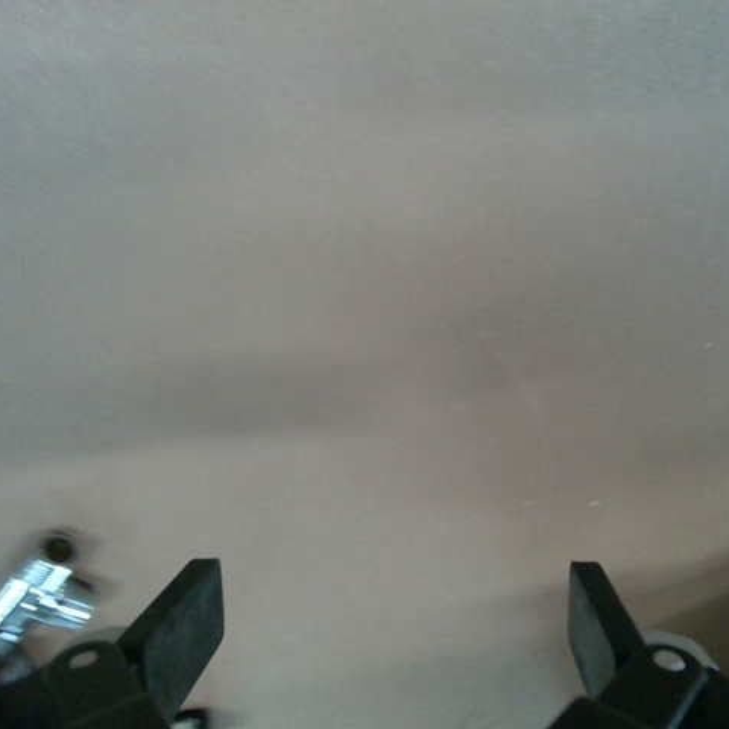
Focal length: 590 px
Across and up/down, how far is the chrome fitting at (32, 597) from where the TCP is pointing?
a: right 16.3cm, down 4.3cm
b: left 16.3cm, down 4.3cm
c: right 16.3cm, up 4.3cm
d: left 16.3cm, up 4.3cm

b: left 16.3cm, down 4.3cm

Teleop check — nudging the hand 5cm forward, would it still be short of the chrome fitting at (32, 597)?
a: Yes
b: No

a: Yes

